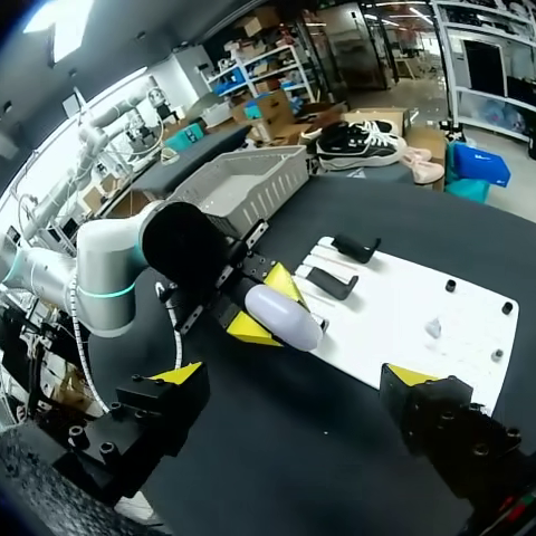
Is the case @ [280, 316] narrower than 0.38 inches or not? no
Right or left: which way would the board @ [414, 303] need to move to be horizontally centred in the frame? left
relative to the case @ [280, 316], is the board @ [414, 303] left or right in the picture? right
